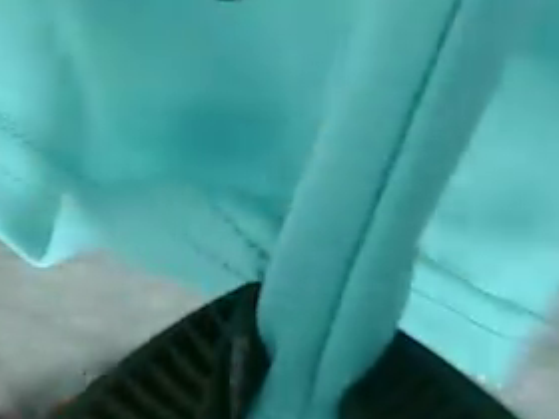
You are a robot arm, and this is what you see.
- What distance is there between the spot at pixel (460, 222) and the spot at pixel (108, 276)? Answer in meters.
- 0.081 m
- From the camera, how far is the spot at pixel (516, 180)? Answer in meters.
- 0.175 m
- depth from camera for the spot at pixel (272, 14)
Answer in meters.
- 0.166 m
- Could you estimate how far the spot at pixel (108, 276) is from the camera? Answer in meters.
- 0.208 m
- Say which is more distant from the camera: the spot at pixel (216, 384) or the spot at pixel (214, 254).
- the spot at pixel (214, 254)
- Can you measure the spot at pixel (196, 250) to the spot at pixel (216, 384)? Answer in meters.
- 0.075 m
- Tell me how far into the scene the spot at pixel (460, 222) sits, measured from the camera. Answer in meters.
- 0.180 m
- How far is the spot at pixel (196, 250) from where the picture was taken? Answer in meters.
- 0.184 m
